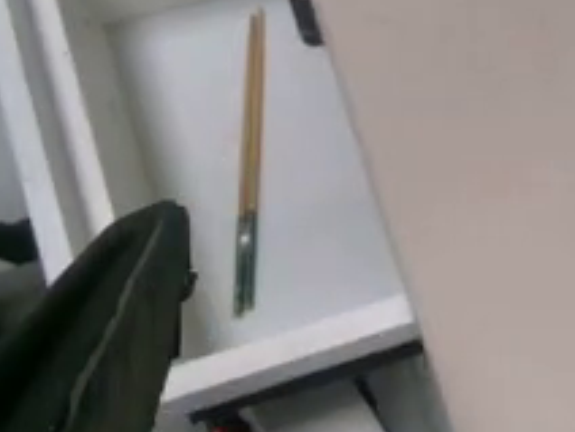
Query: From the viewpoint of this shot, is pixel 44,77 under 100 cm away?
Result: yes
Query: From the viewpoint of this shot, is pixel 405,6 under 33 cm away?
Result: yes
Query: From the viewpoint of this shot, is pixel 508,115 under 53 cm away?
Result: yes
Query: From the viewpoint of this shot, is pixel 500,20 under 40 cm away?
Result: yes
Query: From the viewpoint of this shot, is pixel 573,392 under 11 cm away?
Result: no
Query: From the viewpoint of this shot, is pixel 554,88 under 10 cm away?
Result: no
